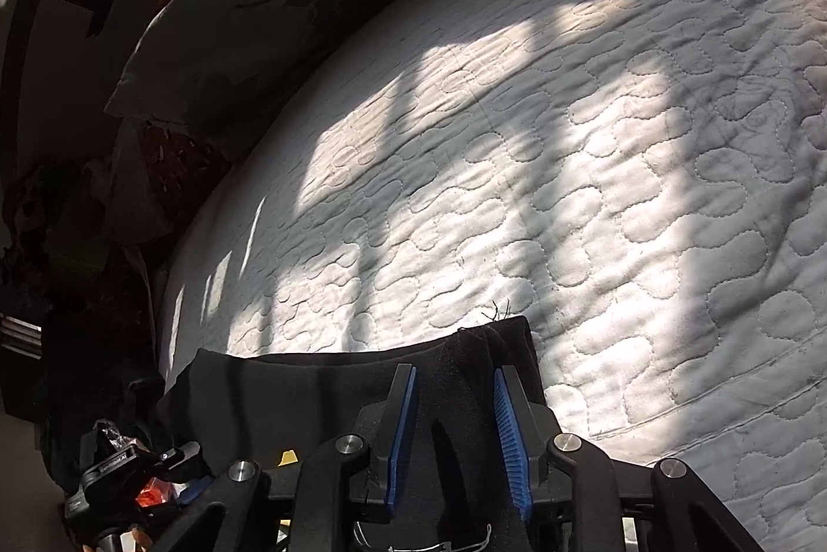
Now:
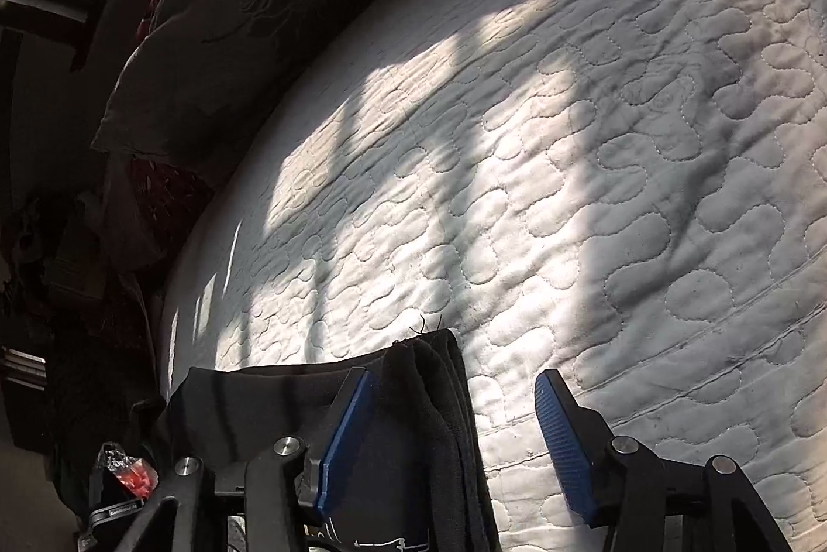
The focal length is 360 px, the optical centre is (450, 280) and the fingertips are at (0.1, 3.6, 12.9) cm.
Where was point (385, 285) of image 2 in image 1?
[451, 280]
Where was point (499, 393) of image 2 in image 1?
[583, 405]
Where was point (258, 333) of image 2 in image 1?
[283, 320]
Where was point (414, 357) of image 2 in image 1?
[488, 351]
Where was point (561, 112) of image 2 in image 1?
[656, 116]
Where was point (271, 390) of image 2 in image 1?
[301, 379]
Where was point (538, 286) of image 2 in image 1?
[635, 294]
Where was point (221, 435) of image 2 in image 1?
[234, 424]
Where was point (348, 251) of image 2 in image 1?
[403, 238]
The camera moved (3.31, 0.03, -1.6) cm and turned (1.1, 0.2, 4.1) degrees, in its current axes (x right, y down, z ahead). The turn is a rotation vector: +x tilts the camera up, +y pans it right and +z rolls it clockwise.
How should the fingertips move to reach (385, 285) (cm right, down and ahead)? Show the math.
Same point in image 1: (451, 280)
Lens distortion: small
Without the rotation = (451, 280) rotated by (-1.1, -0.2, -4.1) degrees = (450, 287)
Shift in x = 450 - 385 = 65 px
Pixels from centre = 450 - 450 = 0 px
Depth = (focal length * move right - pixels from centre * move ahead) / shift = (360 * 3.31 - 0 * (-1.6)) / 65 = (1191.6 - 0) / 65 = 1191.6 / 65 = 18.3 cm
Right of the camera = (x - centre x) * depth / focal length = (385 - 450) * 18.3 / 360 = -3.3 cm
Down from the camera = (y - centre y) * depth / focal length = (285 - 280) * 18.3 / 360 = 0.3 cm
Offset = (right, down, depth) - fingertips = (-3.3, 0.3, 18.3) - (0.1, 3.6, 12.9) = (-3.4, -3.3, 5.4) cm
Between the fingers? no
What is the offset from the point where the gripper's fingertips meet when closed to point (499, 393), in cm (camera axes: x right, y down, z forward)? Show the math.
Same point in image 1: (583, 405)
Lens distortion: too large to triangulate
Depth: about 13.3 cm
Right of the camera: about 1.9 cm
Down from the camera: about 4.3 cm
Offset = (right, down, depth) - fingertips = (1.9, 4.3, 13.3) - (0.1, 3.6, 12.9) = (1.8, 0.7, 0.4) cm
Between the fingers? yes
